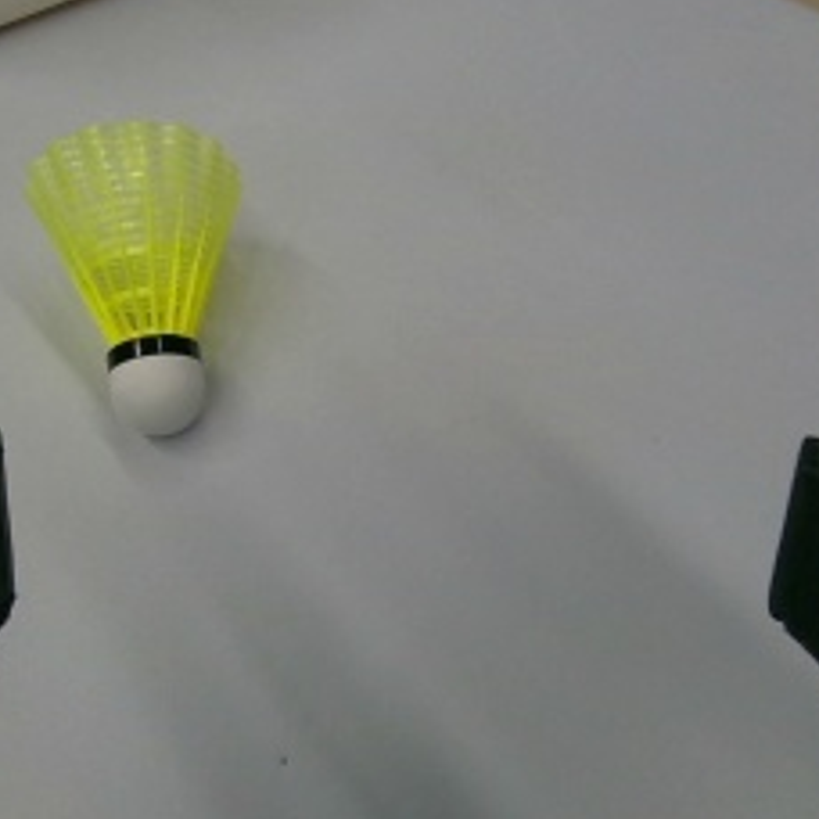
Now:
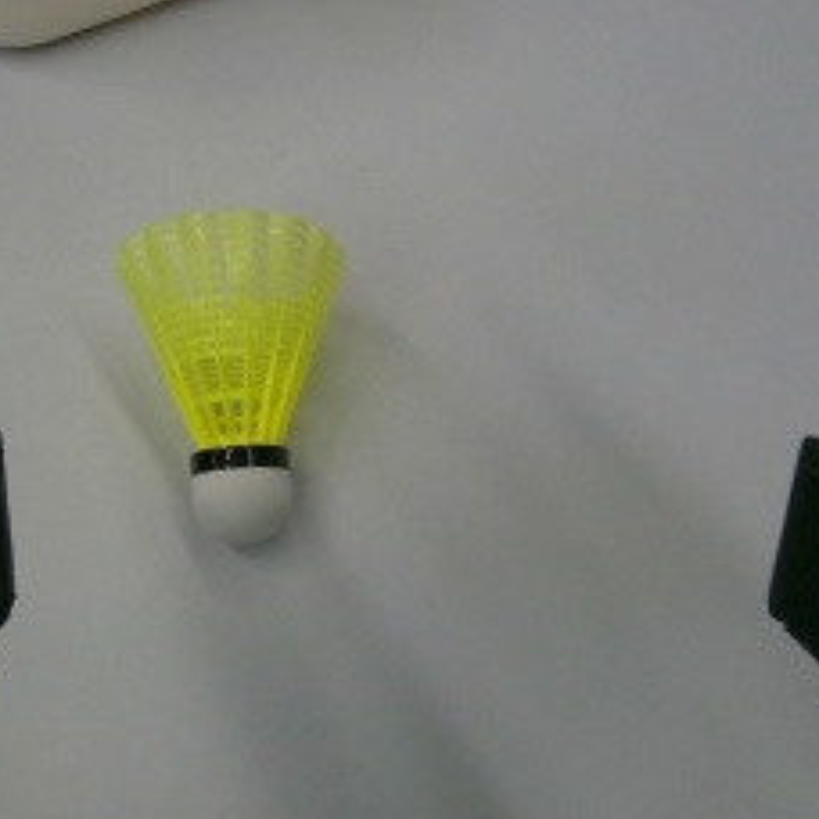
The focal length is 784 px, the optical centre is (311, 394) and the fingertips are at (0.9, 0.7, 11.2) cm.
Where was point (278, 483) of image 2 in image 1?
[190, 371]
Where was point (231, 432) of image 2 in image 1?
[141, 327]
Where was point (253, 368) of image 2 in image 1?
[157, 266]
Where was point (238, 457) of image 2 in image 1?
[148, 346]
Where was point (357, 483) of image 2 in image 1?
[268, 378]
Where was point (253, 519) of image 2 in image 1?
[166, 405]
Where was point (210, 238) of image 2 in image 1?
[107, 149]
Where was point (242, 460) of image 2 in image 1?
[152, 348]
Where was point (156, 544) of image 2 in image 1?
[79, 447]
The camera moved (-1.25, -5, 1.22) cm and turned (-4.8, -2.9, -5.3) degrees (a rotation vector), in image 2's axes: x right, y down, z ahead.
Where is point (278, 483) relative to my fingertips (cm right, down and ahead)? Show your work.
Match in image 1: (190, 371)
Lens distortion: small
Corrected for the turn = (190, 371) rotated by (4.8, 2.9, 5.3) degrees = (235, 296)
Shift in y = 296 - 483 = -187 px
Pixels from centre = 296 - 394 = -98 px
Depth = (focal length × move down - pixels from centre × move ahead) / shift = (784 × (-5) - (-98) × 1.22) / (-187) = (-3920 - (-119.56)) / (-187) = -3800.44 / (-187) = 20.3 cm
Right of the camera = (x - centre x) × depth / focal length = (278 - 311) × 20.3 / 784 = -0.9 cm
Down from the camera = (y - centre y) × depth / focal length = (483 - 394) × 20.3 / 784 = 2.3 cm
From the fingertips = (right, down, depth) - fingertips = (-0.9, 2.3, 20.3) - (0.9, 0.7, 11.2) = (-1.8, 1.6, 9.1) cm
If I closed now, would that point be between the fingertips? no
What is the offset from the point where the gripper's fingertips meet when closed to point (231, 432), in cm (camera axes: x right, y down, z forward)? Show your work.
Match in image 1: (141, 327)
Lens distortion: small
Corrected for the turn = (141, 327) rotated by (4.8, 2.9, 5.3) degrees = (190, 248)
Shift in y = 248 - 432 = -184 px
Pixels from centre = 248 - 394 = -146 px
Depth = (focal length × move down - pixels from centre × move ahead) / shift = (784 × (-5) - (-146) × 1.22) / (-184) = (-3920 - (-178.12)) / (-184) = -3741.88 / (-184) = 20.3 cm
Right of the camera = (x - centre x) × depth / focal length = (231 - 311) × 20.3 / 784 = -2.1 cm
Down from the camera = (y - centre y) × depth / focal length = (432 - 394) × 20.3 / 784 = 1.0 cm
From the fingertips = (right, down, depth) - fingertips = (-2.1, 1.0, 20.3) - (0.9, 0.7, 11.2) = (-3.0, 0.3, 9.1) cm
If I closed now, would that point be between the fingertips? no
